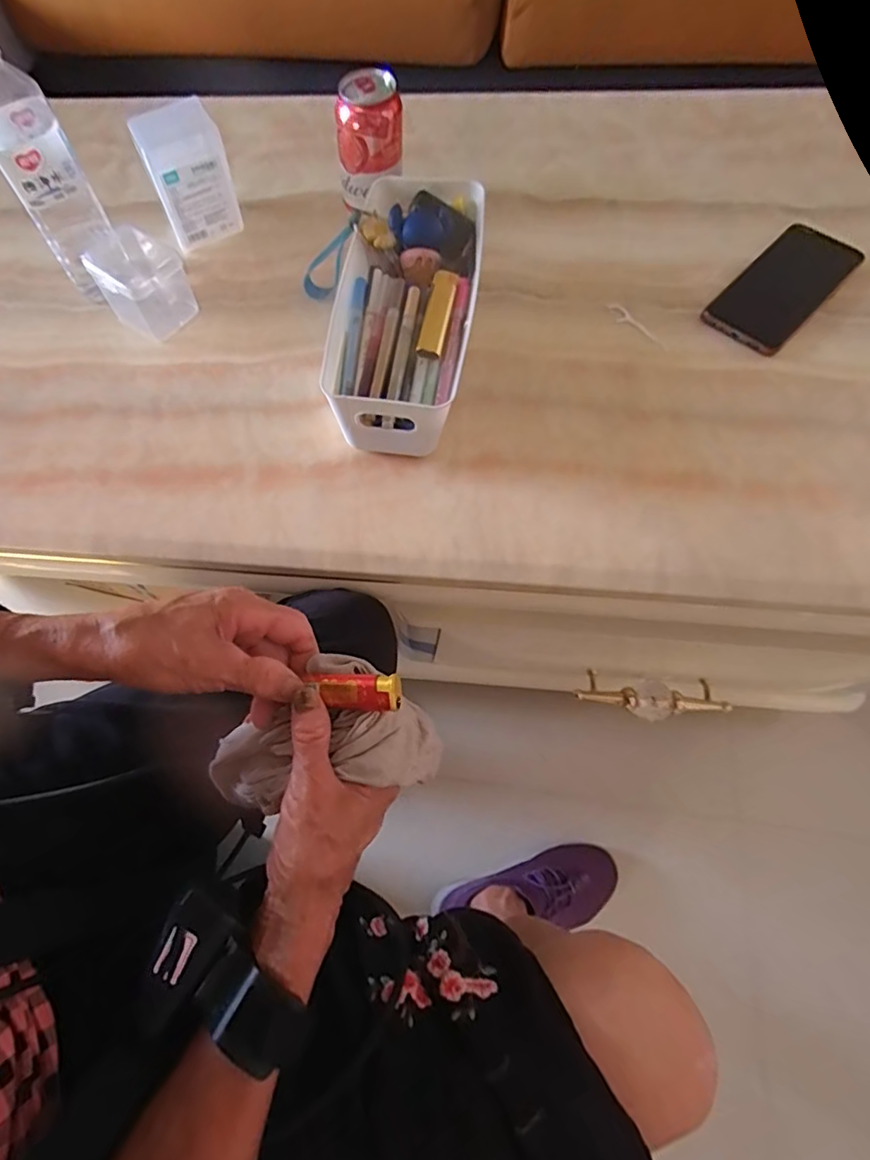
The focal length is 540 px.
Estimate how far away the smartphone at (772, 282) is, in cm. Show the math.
Opposite edges: (830, 236), (731, 339)
Physical span across the view ~ 13.7 cm
Apparent span = sqrt((830 - 731)**2 + (339 - 236)**2) = 143 px
Depth = focal length * physical span / apparent span = 540 * 13.7 / 143 = 51.7 cm
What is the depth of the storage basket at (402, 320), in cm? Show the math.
Opposite edges: (425, 181), (377, 453)
Physical span across the view ~ 24.6 cm
Apparent span = sqrt((425 - 377)**2 + (453 - 181)**2) = 276 px
Depth = focal length * physical span / apparent span = 540 * 24.6 / 276 = 48.1 cm
